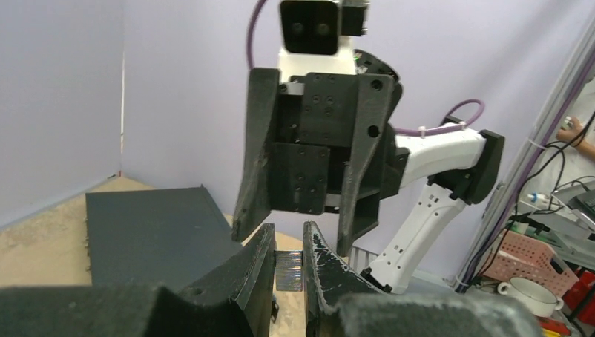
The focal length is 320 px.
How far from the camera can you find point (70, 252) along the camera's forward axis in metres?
0.643

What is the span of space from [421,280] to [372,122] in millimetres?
762

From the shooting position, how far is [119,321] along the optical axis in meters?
0.032

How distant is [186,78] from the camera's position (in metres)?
0.835

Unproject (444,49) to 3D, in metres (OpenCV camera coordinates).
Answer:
(0.314, -0.255, 0.674)

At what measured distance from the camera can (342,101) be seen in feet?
0.711

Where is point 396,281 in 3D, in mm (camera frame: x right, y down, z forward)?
(169, 193, 534)

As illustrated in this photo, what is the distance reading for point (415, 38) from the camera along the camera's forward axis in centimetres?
68.1

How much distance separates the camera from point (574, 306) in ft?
6.261

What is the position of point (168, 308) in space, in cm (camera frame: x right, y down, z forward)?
(-1.5, 1.7, 3.8)

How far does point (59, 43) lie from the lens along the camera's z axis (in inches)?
26.94

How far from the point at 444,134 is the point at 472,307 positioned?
44.7 cm

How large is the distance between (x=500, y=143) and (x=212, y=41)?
0.661 metres

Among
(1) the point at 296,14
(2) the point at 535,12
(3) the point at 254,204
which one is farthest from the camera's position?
(2) the point at 535,12

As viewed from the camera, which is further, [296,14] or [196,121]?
[196,121]

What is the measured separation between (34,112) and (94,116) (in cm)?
15.8

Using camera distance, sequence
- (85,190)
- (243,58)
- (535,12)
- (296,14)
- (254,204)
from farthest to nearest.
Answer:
1. (85,190)
2. (243,58)
3. (535,12)
4. (296,14)
5. (254,204)

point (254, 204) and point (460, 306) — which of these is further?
point (254, 204)

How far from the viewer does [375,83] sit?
20.6 cm

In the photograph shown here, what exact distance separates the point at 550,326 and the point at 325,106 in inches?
37.30

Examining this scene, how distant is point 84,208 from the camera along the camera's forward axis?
0.774 m

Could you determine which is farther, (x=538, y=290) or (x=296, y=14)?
(x=538, y=290)

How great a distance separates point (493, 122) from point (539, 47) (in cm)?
16.6
